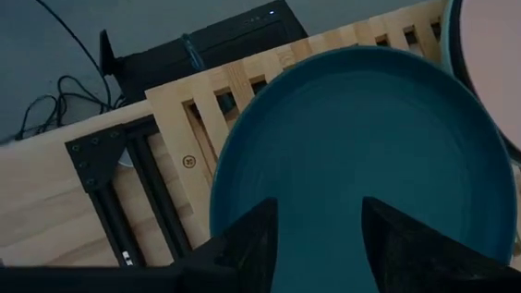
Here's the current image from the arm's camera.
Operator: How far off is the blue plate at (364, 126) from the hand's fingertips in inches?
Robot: 4.0 inches.
